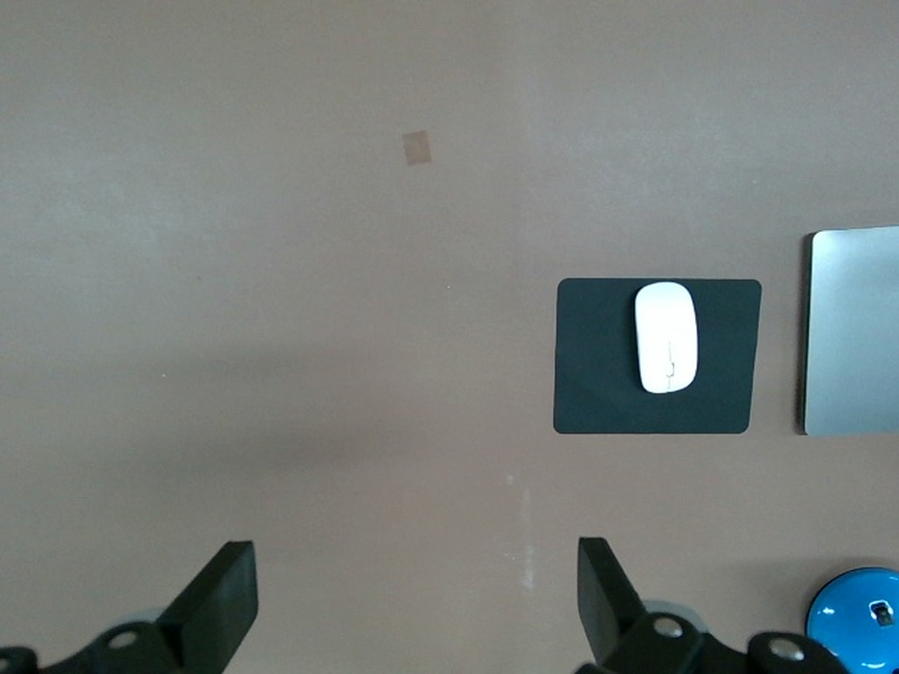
To get my fingers lined up with the mouse at 663,305, which way and how far do I move sideways?
Best guess: 21.6 cm to the right.
How much further along its pointing direction must the tool tip go to reach the level of the mouse at 663,305?
Looks like 37.8 cm.
What vertical offset, in the gripper frame, lies between the mouse at 663,305 and the gripper's approach axis?
That's 6.7 cm up, gripper frame.
